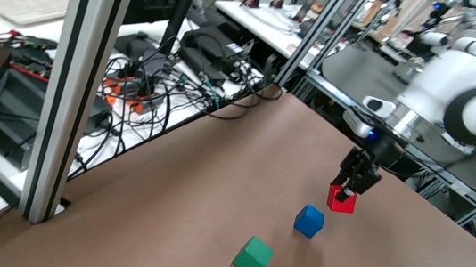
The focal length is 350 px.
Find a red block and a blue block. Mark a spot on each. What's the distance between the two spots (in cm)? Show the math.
Red block: at (336, 206), depth ≈ 79.8 cm
Blue block: at (310, 219), depth ≈ 80.2 cm
Gap across the image ≈ 6.7 cm
Depth gap = 80.2 - 79.8 = 0.4 cm
Total distance = √(gap across the image² + depth gap²) = √(6.7² + 0.4²) = 6.7 cm
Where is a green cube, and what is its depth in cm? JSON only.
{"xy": [253, 258], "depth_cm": 62.6}
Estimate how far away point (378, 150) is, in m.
0.726
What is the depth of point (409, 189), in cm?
136.8
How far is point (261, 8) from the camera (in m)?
2.639
